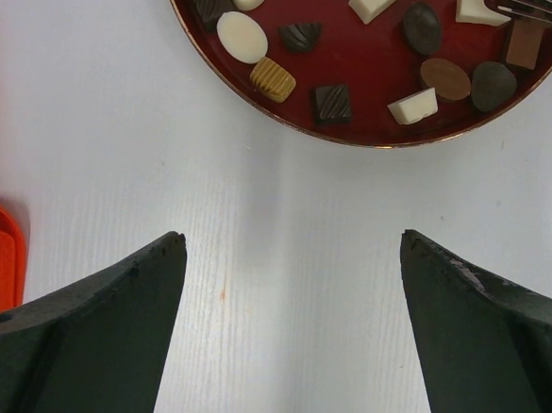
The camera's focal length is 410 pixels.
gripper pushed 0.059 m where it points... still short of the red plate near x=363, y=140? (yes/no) yes
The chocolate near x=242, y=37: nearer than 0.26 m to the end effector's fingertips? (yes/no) yes
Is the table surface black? No, the table surface is white.
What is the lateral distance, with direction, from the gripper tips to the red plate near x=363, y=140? Close to 0.047 m right.
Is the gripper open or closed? The gripper is open.
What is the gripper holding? The gripper isn't holding anything.
